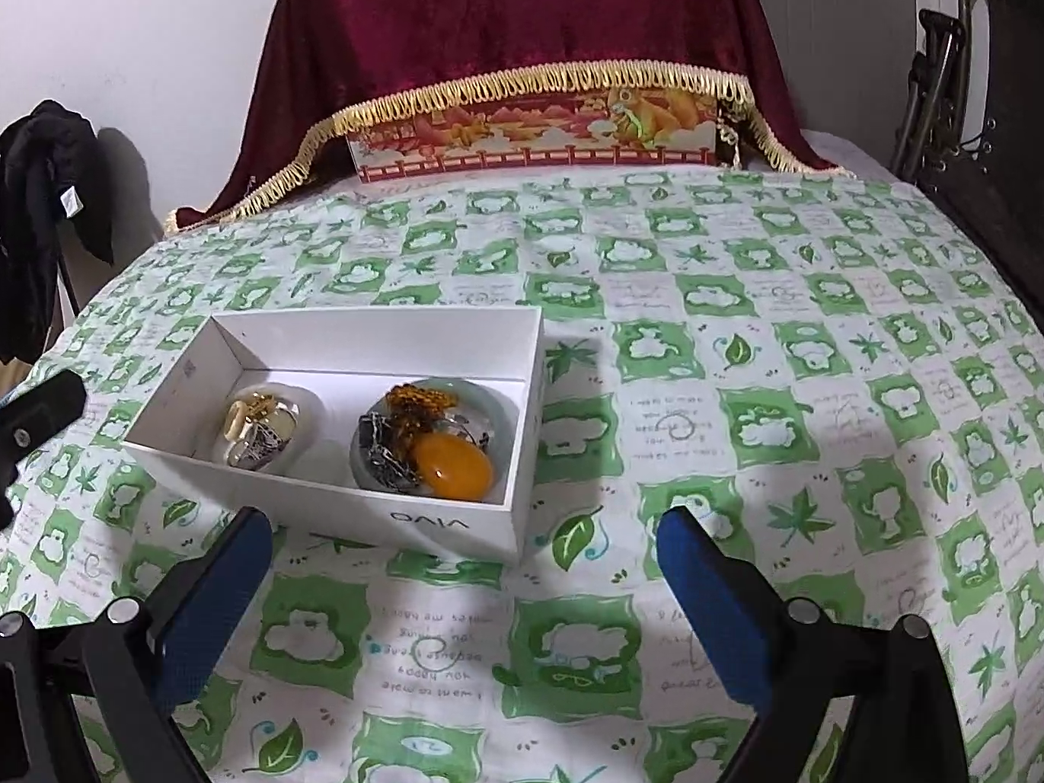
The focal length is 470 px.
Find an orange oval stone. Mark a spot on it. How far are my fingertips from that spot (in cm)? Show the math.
Where the fingertips would meet: at (466, 511), depth ≈ 12.9 cm
Orange oval stone: at (448, 462), depth ≈ 17.5 cm
Ahead = object depth − fingertip depth = 17.5 − 12.9 = 4.6 cm
Right of the fingertips ≈ -0.6 cm
Down from the fingertips ≈ -0.6 cm
Total distance = √(ahead² + right² + down²) = √(4.6² + (-0.6)² + (-0.6)²) = 4.7 cm
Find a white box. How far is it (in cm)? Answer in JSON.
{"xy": [338, 353], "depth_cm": 23.7}
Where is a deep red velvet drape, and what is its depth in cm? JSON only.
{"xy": [563, 1], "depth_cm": 31.5}
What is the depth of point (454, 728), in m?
0.122
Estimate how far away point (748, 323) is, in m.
0.224
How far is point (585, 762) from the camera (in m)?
0.106
